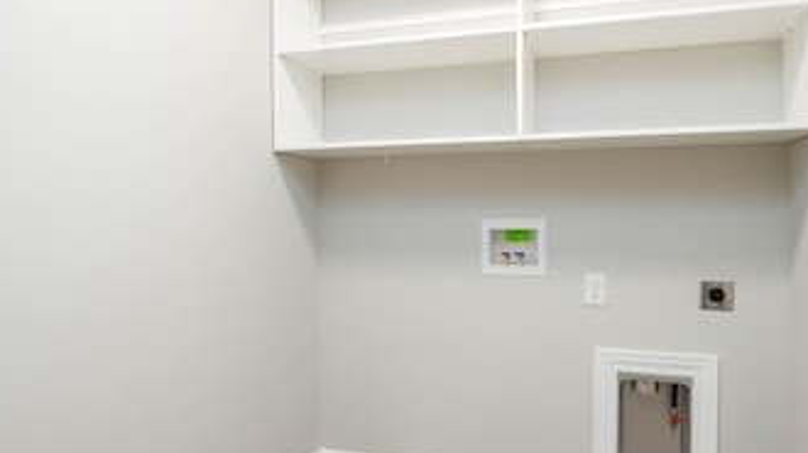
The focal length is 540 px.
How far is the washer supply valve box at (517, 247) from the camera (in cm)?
216.8
